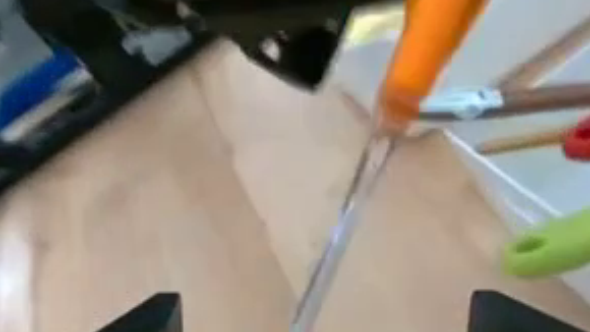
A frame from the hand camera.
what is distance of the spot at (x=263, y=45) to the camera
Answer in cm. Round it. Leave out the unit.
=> 19
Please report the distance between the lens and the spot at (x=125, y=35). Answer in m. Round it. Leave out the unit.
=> 0.67
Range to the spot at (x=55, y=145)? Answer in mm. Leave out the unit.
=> 687
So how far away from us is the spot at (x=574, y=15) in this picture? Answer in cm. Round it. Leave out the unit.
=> 40
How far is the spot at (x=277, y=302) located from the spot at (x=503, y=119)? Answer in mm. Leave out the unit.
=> 169
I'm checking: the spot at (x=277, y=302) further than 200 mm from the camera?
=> yes
